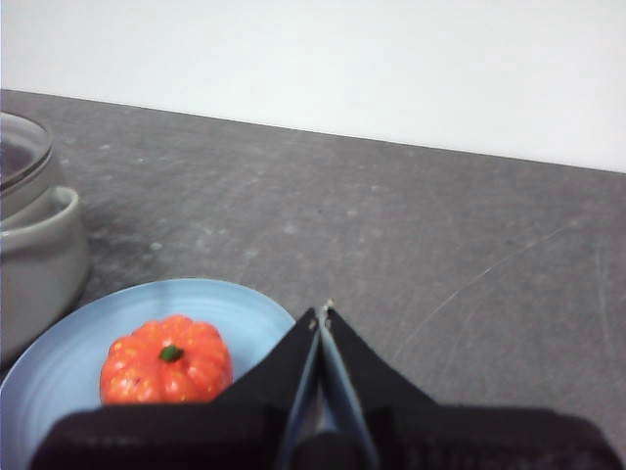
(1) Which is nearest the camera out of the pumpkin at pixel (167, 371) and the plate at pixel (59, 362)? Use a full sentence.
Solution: The nearer to the camera, of the pumpkin at pixel (167, 371) and the plate at pixel (59, 362), is the pumpkin.
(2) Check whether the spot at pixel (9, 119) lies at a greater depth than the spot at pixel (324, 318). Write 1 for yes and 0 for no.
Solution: 1
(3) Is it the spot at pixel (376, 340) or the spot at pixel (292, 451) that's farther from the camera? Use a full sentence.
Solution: When the spot at pixel (376, 340) and the spot at pixel (292, 451) are compared by camera distance, the farther is the spot at pixel (376, 340).
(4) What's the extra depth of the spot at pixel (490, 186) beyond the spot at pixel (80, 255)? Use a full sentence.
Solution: Along the optical axis, the spot at pixel (490, 186) is offset behind the spot at pixel (80, 255) by 0.269 m.
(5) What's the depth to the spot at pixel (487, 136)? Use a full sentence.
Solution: The spot at pixel (487, 136) appears at a camera distance of 0.729 m.
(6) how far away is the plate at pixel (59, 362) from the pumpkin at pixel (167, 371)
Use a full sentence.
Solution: The vector from the pumpkin at pixel (167, 371) to the plate at pixel (59, 362) has a length of 0.118 m.
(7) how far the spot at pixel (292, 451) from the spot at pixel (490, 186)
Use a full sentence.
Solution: The real-world distance between the spot at pixel (292, 451) and the spot at pixel (490, 186) is approximately 0.612 m.
